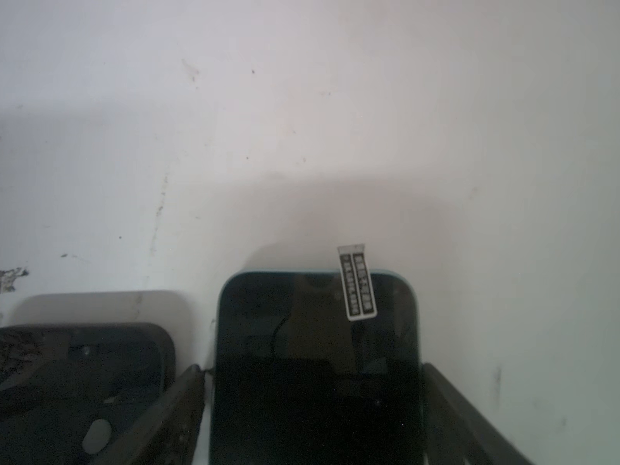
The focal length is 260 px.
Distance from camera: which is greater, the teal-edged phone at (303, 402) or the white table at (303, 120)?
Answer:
the white table
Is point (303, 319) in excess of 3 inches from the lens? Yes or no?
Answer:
yes
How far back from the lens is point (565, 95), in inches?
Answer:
4.5 inches
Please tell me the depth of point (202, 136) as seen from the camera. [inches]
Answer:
4.4 inches
